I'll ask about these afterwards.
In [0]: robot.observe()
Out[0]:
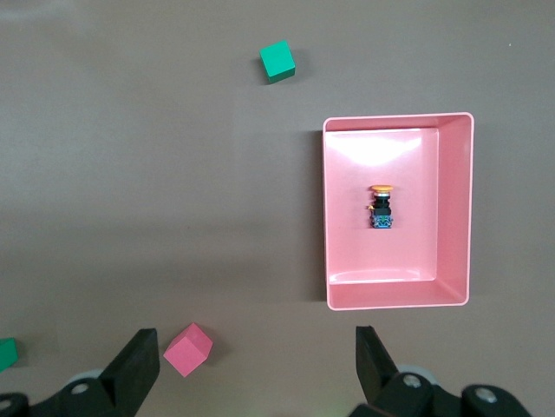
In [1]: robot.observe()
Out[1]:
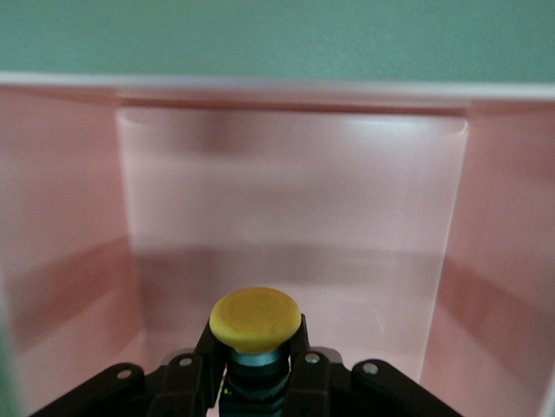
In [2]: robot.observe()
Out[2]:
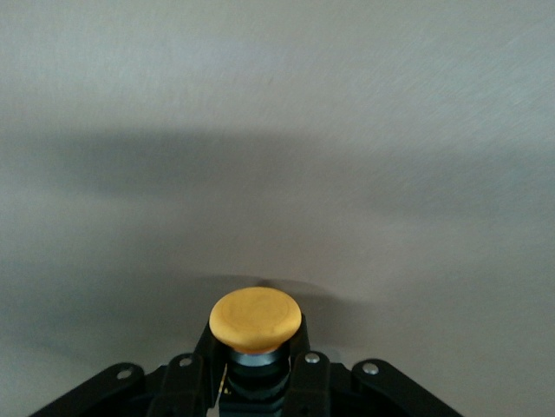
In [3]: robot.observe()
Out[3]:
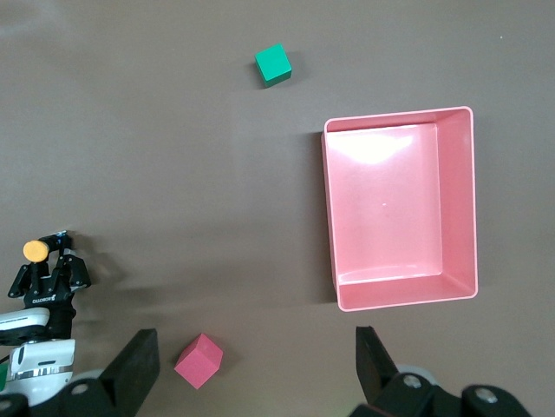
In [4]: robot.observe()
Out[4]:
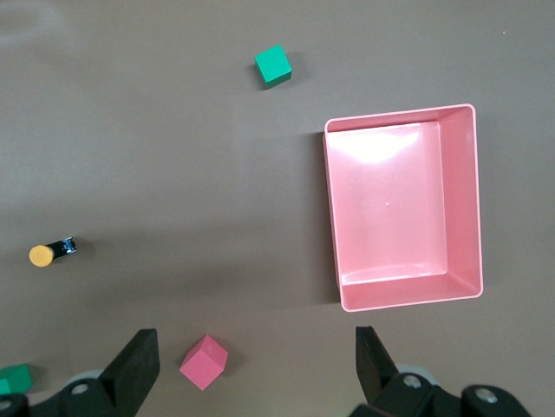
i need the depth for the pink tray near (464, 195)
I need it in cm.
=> Looks like 58.6 cm.
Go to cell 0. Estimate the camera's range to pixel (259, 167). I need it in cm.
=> 64.3 cm from the camera.
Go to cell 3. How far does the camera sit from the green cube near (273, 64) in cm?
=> Looks like 56.9 cm.
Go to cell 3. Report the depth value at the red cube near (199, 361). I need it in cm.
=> Depth: 61.4 cm.
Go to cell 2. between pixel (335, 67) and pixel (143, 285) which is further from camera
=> Pixel (143, 285) is the more distant one.
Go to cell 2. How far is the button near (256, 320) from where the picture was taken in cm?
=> It's 14.3 cm away.
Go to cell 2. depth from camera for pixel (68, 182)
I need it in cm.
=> Around 17.8 cm.
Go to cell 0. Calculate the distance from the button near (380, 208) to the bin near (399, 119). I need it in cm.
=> Somewhere around 16.2 cm.
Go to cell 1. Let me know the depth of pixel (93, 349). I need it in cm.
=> It's 21.2 cm away.
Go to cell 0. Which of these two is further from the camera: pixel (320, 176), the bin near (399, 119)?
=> Pixel (320, 176) is the farther one.
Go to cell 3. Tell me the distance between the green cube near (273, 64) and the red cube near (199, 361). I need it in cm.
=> 54.5 cm
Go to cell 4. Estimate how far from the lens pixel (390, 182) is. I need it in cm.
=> Pixel (390, 182) sits about 63.8 cm away.
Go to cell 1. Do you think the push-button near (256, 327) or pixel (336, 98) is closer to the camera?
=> Should be the push-button near (256, 327).
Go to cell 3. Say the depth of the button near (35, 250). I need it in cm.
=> 55.8 cm from the camera.
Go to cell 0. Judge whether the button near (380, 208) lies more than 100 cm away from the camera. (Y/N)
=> N
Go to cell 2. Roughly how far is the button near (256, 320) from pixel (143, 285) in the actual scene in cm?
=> Just about 7.7 cm.
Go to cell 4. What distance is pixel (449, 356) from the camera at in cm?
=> Estimated at 68.5 cm.
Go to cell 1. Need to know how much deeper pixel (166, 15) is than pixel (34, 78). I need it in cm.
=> 6.9 cm behind.
